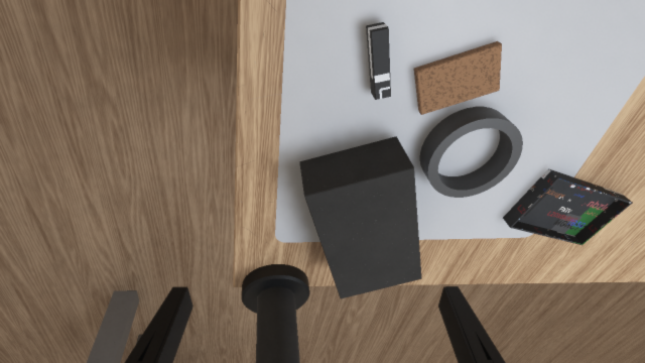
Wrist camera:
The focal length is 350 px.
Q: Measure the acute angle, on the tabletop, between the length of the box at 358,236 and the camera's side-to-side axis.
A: 77°
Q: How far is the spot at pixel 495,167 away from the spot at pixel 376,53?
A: 19 cm
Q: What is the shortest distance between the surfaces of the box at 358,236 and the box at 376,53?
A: 5 cm
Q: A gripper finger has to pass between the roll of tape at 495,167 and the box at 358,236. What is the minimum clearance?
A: 2 cm
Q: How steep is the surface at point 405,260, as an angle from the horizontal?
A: 0°
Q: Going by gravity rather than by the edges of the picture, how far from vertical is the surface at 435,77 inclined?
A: 90°
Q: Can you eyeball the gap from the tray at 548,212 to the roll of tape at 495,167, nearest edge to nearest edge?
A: 7 cm
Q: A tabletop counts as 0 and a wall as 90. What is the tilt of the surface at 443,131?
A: 89°
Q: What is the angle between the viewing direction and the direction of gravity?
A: 39°
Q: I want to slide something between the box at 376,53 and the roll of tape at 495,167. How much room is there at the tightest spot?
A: 7 cm
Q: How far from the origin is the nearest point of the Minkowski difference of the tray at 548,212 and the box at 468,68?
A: 15 cm
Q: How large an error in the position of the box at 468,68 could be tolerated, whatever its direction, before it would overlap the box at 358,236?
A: 3 cm
